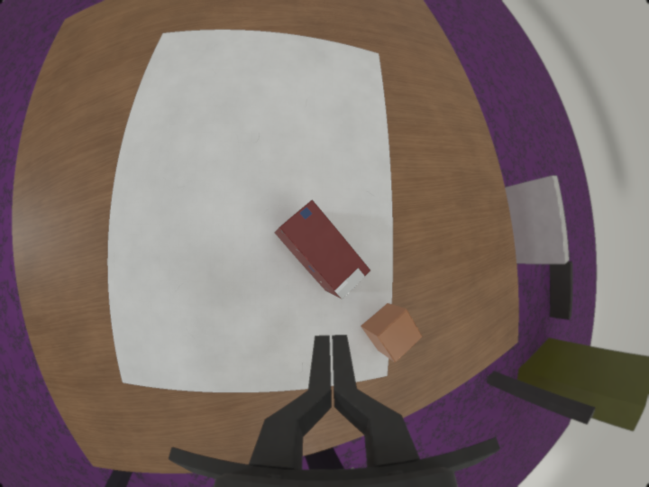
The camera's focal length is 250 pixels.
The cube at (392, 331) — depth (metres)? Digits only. 0.224
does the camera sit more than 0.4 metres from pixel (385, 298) Nope.
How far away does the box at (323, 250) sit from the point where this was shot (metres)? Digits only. 0.197
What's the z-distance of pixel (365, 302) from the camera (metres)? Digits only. 0.260
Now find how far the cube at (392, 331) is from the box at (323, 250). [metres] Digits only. 0.106
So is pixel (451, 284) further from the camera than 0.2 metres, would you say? Yep.
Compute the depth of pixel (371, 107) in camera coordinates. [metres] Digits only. 0.275
